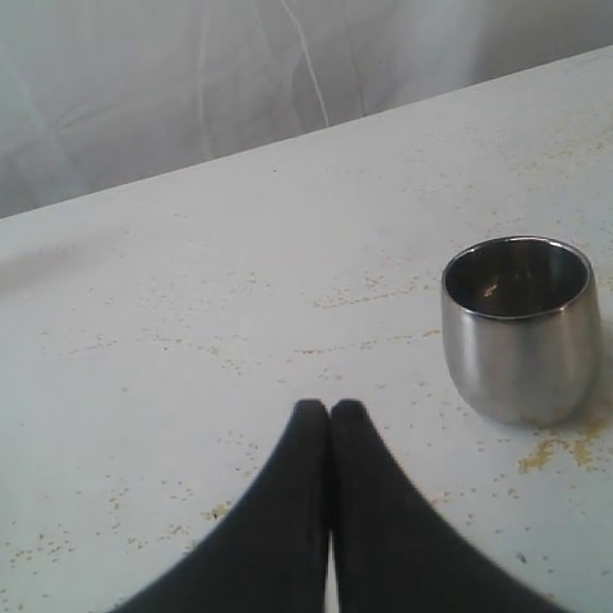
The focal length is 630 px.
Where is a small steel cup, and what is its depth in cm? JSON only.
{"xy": [519, 294], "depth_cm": 32.4}
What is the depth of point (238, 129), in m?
0.792
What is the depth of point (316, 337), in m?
0.406
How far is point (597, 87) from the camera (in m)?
0.633
